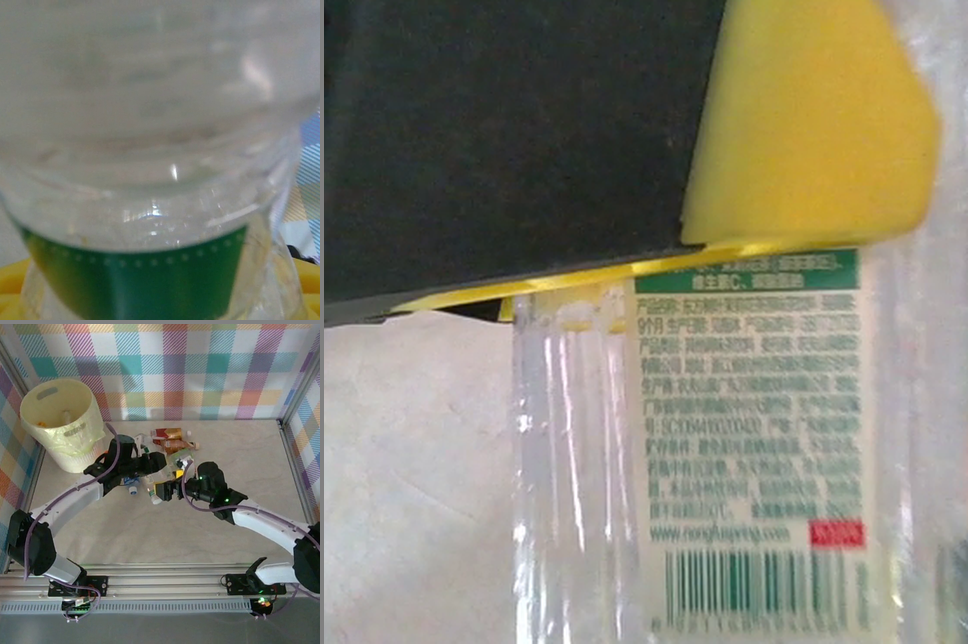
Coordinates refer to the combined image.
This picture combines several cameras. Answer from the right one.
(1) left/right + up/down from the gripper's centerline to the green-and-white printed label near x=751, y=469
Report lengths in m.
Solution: 0.015 m to the right and 0.024 m up in the gripper's frame.
